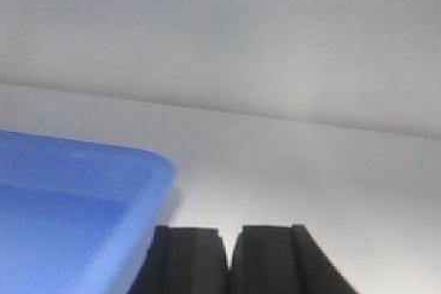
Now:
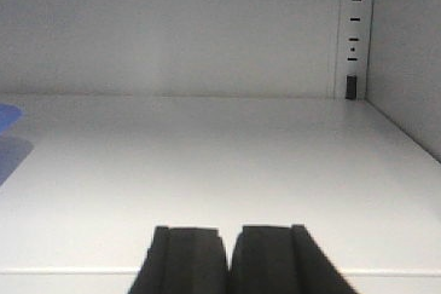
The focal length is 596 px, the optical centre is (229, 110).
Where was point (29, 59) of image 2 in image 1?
[182, 70]
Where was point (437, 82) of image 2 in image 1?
out of view
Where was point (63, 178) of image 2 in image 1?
hidden
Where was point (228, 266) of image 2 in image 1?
on the gripper
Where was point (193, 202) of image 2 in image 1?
out of view
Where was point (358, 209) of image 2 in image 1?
out of view
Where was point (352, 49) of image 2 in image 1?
out of view
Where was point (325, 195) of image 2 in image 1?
out of view
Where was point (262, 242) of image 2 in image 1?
on the gripper
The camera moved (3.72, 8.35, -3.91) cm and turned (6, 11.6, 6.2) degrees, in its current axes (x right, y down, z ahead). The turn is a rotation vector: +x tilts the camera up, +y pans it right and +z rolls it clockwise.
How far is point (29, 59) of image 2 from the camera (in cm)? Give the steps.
In image 1: (182, 70)
Lens distortion: small
Corrected for the turn = (182, 70) rotated by (-6, -11.6, -6.2) degrees = (56, 144)
Shift in y = 144 - 59 = 85 px
Pixels from centre = 144 - 110 = 34 px
Depth = (focal length · move down - pixels from centre · move ahead) / shift = (596 · 8.35 - 34 · (-3.91)) / 85 = (4976.6 - (-132.94)) / 85 = 5109.54 / 85 = 60.1 cm
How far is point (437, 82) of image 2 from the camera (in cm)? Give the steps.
In image 1: out of view, so can't triangulate
Depth ≈ 43.2 cm
